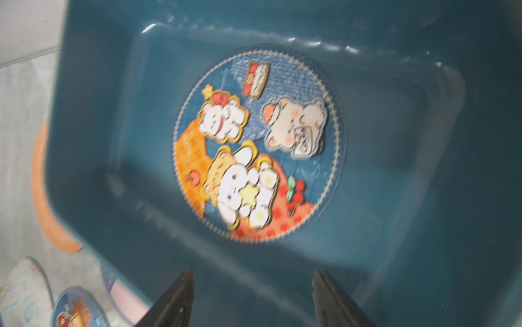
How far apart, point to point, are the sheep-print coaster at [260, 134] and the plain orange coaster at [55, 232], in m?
roughly 0.417 m
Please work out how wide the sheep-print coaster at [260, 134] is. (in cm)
roughly 18.4 cm
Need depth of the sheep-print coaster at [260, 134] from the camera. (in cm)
roughly 17.8 cm
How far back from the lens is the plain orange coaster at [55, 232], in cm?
roughly 32.8 cm
